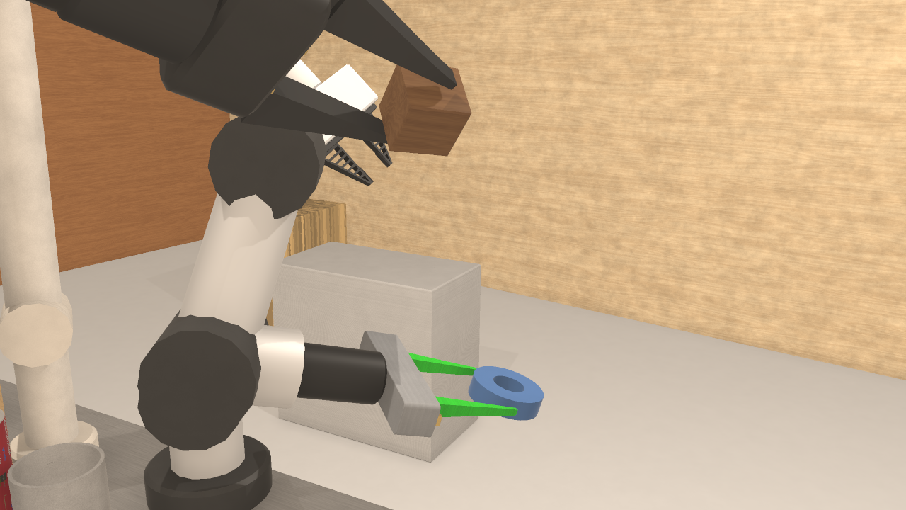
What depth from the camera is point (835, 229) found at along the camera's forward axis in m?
3.013

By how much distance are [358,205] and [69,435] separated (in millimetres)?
3766

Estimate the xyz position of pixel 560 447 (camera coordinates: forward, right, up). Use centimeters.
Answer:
(245.0, 34.5, -61.4)

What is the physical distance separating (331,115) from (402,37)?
73mm

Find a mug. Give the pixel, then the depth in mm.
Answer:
(59, 470), 653 mm

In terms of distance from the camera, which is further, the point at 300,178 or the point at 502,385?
the point at 502,385

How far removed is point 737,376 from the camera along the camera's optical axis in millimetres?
2996

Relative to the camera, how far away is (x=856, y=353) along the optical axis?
306.1 centimetres

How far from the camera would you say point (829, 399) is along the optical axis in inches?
110.40

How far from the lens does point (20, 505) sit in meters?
0.593

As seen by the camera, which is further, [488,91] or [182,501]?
[488,91]

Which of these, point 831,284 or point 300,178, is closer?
point 300,178

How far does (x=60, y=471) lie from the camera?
653 mm

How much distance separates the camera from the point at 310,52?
4.468 meters

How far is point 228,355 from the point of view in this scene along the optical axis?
1.921 feet

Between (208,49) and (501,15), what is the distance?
346.9 centimetres

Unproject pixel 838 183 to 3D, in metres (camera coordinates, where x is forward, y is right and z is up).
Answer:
(2.973, 1.494, 0.276)

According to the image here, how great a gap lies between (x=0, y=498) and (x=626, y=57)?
315.6 cm

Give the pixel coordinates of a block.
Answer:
(422, 113)
